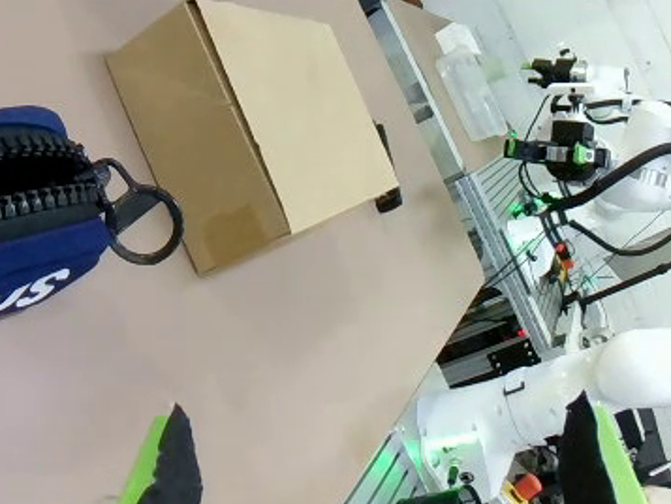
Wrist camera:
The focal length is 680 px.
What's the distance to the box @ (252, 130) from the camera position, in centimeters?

44.8 cm

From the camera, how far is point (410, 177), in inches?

38.8 in

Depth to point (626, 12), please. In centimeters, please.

299.3 cm

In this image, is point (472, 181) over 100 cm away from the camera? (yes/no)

Yes

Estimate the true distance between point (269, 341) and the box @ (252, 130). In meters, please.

0.180 m

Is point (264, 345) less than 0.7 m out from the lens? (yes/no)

Yes

